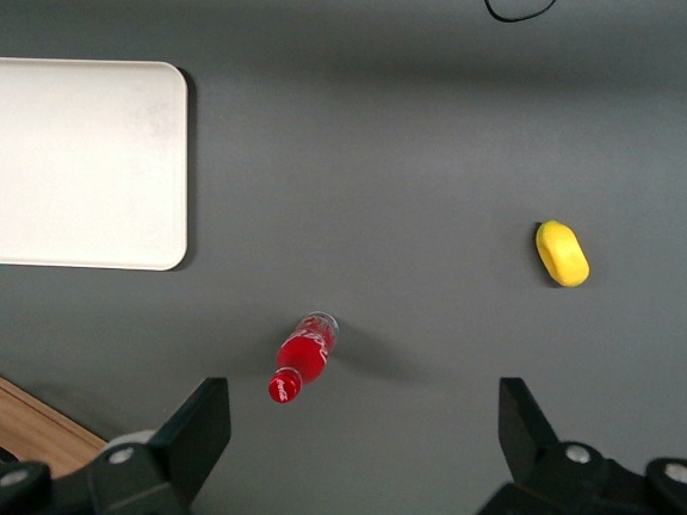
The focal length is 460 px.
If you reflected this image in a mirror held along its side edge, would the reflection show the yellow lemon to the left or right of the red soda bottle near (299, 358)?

left

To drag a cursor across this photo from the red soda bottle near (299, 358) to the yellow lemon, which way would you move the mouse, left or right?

right

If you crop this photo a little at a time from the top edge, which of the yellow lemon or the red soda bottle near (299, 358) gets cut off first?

the yellow lemon

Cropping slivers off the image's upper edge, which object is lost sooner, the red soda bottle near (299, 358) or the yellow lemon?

the yellow lemon

